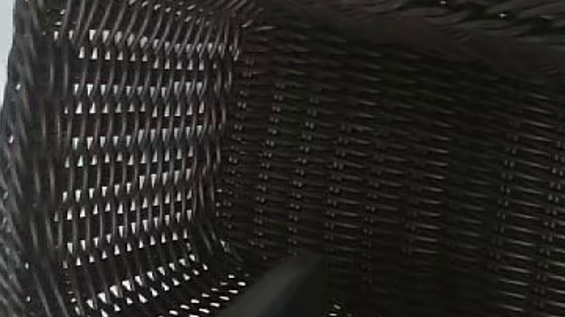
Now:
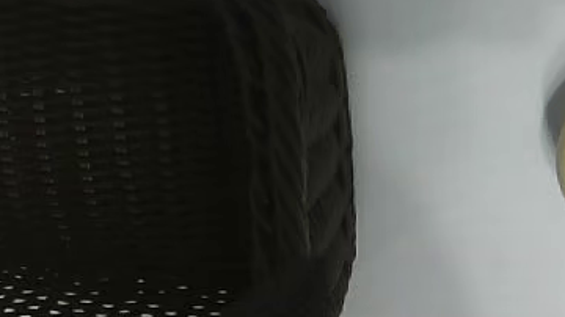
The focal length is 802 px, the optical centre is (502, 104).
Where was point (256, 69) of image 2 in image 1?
out of view
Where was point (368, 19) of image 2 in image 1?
out of view
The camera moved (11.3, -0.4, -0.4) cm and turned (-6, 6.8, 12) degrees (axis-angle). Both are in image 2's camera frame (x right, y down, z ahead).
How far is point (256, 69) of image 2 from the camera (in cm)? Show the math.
In image 1: out of view, so can't triangulate
Depth ≈ 23.1 cm
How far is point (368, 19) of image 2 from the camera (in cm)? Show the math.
In image 1: out of view, so can't triangulate
Depth ≈ 33.1 cm
